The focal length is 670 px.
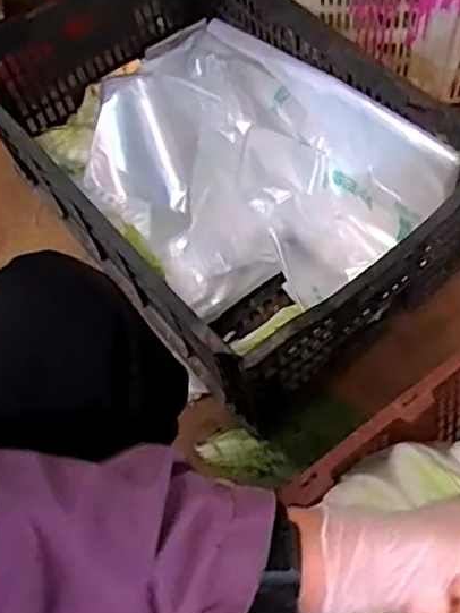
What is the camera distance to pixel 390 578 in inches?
14.46

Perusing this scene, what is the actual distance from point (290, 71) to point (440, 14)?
212 millimetres

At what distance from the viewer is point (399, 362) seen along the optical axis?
86.2 cm

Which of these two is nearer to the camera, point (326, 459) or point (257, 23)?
point (326, 459)

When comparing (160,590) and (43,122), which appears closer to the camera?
(160,590)

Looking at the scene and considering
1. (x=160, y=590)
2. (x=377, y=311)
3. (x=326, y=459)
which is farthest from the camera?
(x=377, y=311)

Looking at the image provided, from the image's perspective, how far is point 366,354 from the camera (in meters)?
0.872

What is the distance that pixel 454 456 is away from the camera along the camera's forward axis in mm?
564

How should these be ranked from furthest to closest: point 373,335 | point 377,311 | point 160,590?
1. point 373,335
2. point 377,311
3. point 160,590

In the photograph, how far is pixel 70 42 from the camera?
1.005m

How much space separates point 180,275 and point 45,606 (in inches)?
21.93

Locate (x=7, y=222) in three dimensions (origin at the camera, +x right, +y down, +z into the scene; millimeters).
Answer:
(-318, -121, 994)

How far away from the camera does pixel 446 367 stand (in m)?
0.610

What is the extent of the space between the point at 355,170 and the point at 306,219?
0.351 ft

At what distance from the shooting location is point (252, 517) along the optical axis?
0.364m

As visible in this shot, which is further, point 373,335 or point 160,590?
point 373,335

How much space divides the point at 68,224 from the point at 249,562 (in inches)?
27.94

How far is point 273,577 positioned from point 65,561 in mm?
110

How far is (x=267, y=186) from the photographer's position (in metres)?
0.856

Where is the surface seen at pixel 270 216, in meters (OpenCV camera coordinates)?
(0.053, -0.116, 0.862)

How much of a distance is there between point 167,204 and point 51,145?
272mm

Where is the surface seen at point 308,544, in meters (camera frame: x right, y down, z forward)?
(0.044, 0.132, 0.373)

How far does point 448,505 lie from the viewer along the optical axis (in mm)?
395
